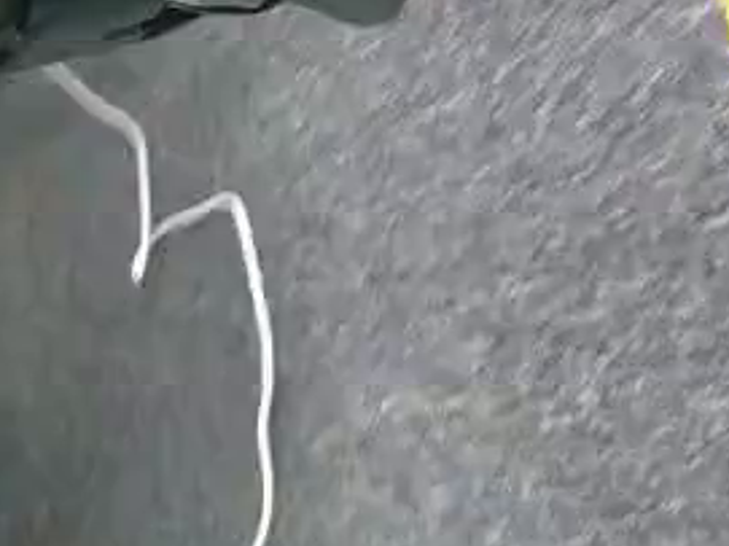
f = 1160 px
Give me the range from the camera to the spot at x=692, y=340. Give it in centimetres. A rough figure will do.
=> 51 cm
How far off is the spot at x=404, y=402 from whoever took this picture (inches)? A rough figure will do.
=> 26 in
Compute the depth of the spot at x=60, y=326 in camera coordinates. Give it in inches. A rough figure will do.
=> 36 in
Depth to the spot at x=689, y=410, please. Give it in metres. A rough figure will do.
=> 0.52 m
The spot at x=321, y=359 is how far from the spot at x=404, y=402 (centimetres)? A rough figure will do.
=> 7 cm
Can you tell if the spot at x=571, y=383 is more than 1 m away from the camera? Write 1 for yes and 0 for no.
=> 0
